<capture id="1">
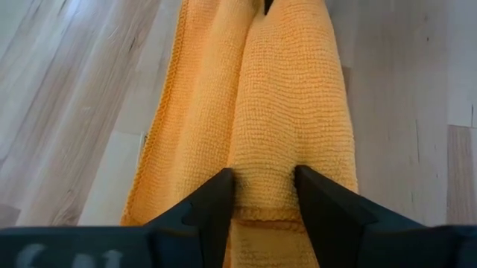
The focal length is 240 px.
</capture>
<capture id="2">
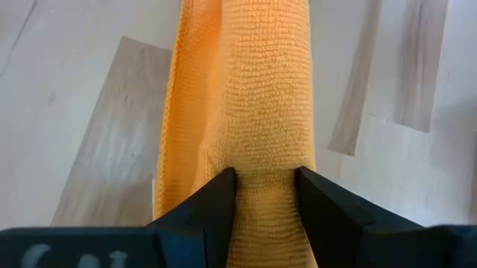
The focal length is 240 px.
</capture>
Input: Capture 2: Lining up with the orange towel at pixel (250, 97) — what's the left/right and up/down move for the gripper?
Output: Left: 0.6 cm, up: 3.7 cm.
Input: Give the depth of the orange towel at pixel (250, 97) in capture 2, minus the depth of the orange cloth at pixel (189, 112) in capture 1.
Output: -2.6 cm.
